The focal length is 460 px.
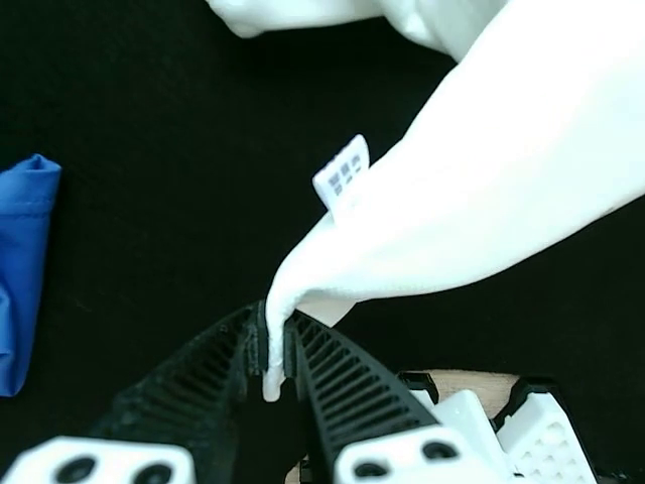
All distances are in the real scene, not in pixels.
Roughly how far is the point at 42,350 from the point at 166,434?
17.5 cm

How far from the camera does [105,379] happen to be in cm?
22.3

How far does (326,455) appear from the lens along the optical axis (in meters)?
0.077

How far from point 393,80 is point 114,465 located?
145mm

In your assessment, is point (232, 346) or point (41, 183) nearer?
point (232, 346)

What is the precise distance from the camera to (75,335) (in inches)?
8.47

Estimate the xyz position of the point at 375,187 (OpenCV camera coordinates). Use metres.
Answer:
(0.019, -0.014, 0.137)

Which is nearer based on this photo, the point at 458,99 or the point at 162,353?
the point at 458,99

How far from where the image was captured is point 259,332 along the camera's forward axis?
122 millimetres

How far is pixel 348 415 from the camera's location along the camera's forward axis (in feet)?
0.281

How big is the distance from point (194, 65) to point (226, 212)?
2.21 inches

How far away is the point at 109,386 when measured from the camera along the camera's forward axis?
225 mm

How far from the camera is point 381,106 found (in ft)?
0.554

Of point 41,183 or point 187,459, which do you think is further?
point 41,183

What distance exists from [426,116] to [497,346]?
0.410 ft

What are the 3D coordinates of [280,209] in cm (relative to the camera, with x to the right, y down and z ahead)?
(-1.2, -1.1, 18.4)

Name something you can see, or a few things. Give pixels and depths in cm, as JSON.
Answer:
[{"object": "blue shirt", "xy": [20, 253], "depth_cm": 18.4}, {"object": "small sewn tag", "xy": [342, 176], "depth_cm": 13.3}]

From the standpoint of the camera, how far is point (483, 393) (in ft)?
0.726
